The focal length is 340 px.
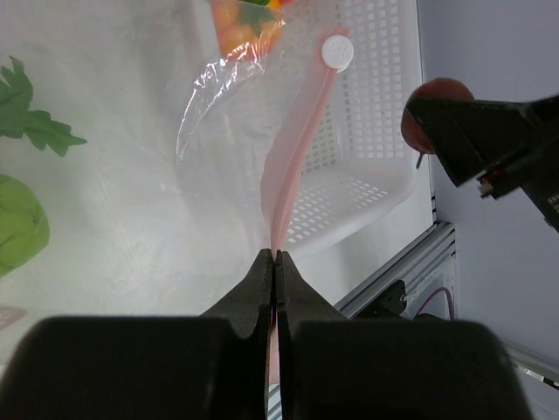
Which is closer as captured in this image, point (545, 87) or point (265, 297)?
point (265, 297)

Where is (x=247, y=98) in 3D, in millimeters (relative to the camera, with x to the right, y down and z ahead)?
(-37, -128, 381)

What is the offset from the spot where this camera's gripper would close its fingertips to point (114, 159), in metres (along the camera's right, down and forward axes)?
(-0.151, -0.069, 0.163)

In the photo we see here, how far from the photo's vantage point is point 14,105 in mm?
262

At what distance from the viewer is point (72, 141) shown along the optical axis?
0.289 metres

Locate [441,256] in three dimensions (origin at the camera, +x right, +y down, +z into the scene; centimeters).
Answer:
(35.1, 9.5, 74.0)

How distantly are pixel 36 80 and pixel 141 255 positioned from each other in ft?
0.575

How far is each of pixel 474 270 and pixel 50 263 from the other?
0.804 meters

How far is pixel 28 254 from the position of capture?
0.279 metres

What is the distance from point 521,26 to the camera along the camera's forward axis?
1.715 feet

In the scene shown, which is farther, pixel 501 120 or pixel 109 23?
pixel 109 23

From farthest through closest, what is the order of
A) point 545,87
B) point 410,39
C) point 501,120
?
point 545,87
point 410,39
point 501,120

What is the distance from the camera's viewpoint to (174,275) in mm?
369

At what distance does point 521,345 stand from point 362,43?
75.6 cm

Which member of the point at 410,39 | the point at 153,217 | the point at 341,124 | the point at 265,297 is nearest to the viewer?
the point at 265,297

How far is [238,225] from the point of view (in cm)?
40.8

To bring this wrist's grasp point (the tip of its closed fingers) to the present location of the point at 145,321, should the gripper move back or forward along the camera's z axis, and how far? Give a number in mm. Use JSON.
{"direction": "back", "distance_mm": 115}

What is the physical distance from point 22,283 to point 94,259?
0.187 ft

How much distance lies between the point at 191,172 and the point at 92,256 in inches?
4.92

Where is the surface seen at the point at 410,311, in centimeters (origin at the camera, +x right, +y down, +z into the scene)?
(26.6, 20.3, 69.8)

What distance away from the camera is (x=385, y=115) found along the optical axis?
430 millimetres

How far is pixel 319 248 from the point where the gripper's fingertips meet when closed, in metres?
0.207

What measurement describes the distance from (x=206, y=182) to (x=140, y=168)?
0.233 ft

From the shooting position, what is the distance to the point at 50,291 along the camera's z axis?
0.299m

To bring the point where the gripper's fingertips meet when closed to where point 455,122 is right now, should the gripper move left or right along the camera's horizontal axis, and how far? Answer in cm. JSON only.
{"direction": "right", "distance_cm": 13.5}

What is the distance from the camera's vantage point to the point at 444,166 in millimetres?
273
